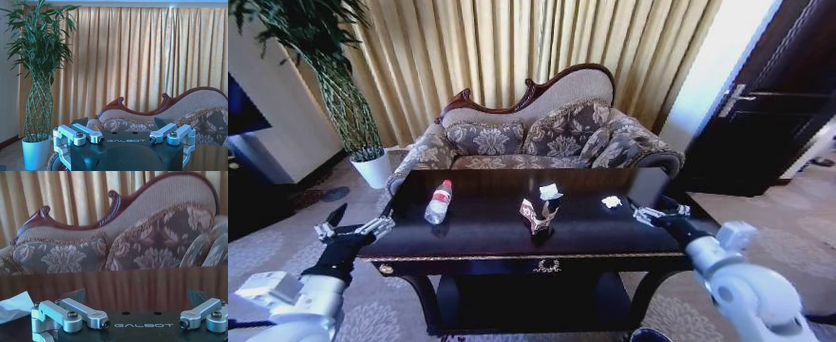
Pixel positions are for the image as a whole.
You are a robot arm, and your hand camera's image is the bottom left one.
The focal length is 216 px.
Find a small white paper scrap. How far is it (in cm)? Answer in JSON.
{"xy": [5, 306], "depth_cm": 38.2}
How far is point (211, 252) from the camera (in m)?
1.044
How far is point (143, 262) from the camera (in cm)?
143.9
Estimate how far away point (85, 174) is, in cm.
216.2
